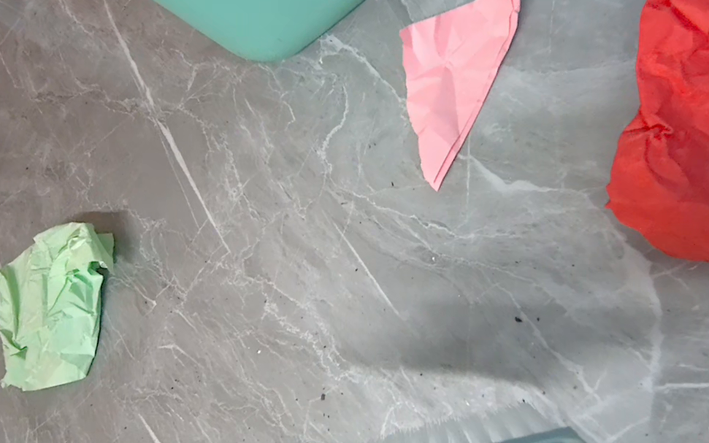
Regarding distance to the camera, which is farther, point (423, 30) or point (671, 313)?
point (423, 30)

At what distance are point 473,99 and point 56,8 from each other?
1.548ft

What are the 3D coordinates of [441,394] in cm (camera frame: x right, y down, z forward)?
(4.0, 7.4, 21.8)

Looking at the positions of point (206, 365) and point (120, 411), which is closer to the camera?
point (206, 365)

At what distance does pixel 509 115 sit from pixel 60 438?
36.3 centimetres

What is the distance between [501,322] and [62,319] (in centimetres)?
30.9

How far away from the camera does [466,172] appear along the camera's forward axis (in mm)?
239

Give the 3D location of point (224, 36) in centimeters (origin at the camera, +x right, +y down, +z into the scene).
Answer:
(-7.4, -10.0, 30.4)

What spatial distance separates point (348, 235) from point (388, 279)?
0.116 feet

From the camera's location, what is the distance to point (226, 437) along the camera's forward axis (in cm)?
28.1

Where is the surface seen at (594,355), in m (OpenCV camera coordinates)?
(0.097, 0.051, 0.187)

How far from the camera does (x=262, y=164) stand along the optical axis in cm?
31.9

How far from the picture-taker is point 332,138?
292 millimetres

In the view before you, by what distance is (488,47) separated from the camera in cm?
24.7

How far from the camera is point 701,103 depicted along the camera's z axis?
0.544 ft

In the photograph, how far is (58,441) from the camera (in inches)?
14.33

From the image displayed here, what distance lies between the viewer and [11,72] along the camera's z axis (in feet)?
1.82

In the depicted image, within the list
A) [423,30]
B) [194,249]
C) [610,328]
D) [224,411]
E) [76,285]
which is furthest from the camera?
[76,285]

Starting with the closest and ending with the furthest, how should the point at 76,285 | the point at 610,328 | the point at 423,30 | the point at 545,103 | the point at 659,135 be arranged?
the point at 659,135 → the point at 610,328 → the point at 545,103 → the point at 423,30 → the point at 76,285

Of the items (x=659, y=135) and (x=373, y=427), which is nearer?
(x=659, y=135)

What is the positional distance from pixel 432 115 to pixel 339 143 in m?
0.06

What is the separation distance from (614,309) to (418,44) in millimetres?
157

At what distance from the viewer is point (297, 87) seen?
0.32 metres
